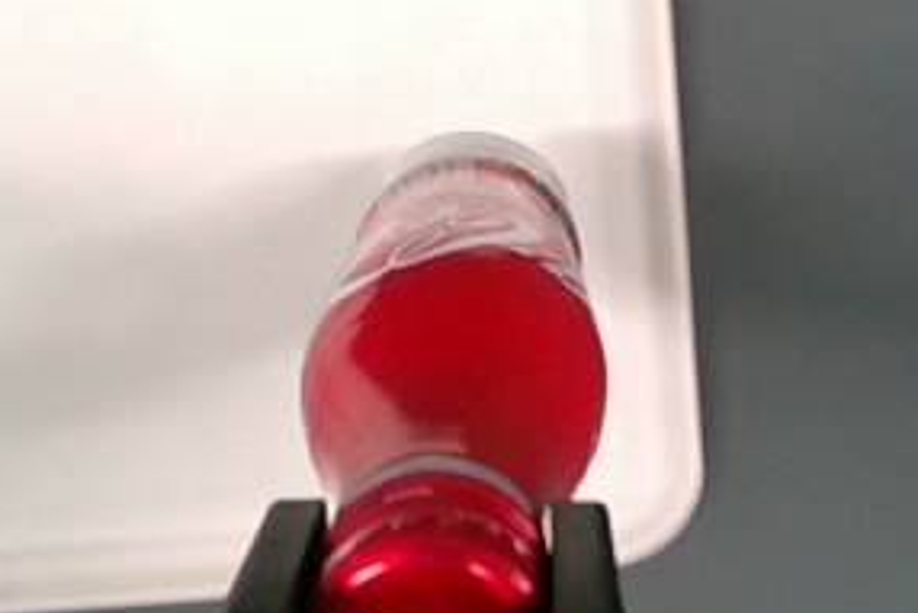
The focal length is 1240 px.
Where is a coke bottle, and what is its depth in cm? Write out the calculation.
Pixel: (454, 386)
Edges: (309, 444), (595, 444)
Apparent size = 595 - 309 = 286 px
True size ≈ 4.6 cm
Depth = focal length × true size / apparent size = 1240 × 4.6 / 286 = 19.9 cm
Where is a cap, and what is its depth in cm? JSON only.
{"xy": [431, 611], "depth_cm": 14.4}
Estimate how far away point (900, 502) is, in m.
0.416
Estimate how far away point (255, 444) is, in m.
0.407
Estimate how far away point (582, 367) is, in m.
0.210
